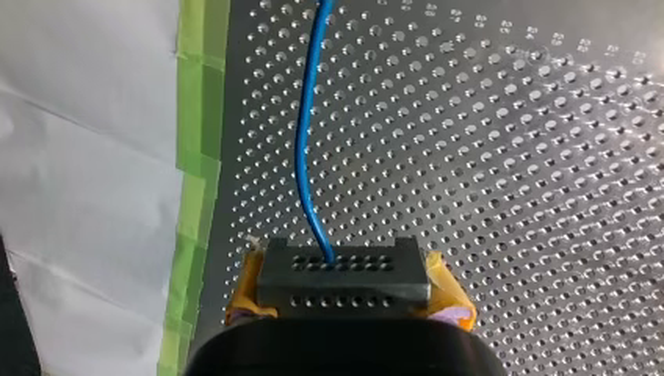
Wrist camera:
Question: Measure the surface at [166, 143] to the surface at [641, 97], straight line.
Answer: The distance is about 43.6 cm.

Question: Report the point-to-point distance between the surface at [472, 173] and the surface at [472, 220].
Answer: 4.7 cm or so.

Question: Between the surface at [229, 248] and the surface at [240, 143], what's the distance?
Answer: Roughly 12.9 cm.

Question: From the camera, how far is the surface at [229, 248]?
Answer: The camera is 53.5 cm from the surface at [229, 248].

